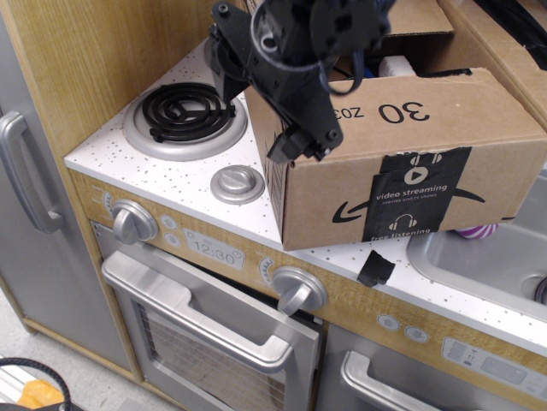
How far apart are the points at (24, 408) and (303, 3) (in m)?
0.231
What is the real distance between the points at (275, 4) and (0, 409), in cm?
23.3
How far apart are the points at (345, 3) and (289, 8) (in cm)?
1.9
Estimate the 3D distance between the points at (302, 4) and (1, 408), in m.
0.238
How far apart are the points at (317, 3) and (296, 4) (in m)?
0.008
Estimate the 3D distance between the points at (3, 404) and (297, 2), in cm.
23.6
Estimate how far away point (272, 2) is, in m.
0.173
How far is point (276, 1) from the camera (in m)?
0.172
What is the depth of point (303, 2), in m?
0.177
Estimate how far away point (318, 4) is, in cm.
18.2
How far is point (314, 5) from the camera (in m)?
0.183
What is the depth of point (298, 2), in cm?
17.7
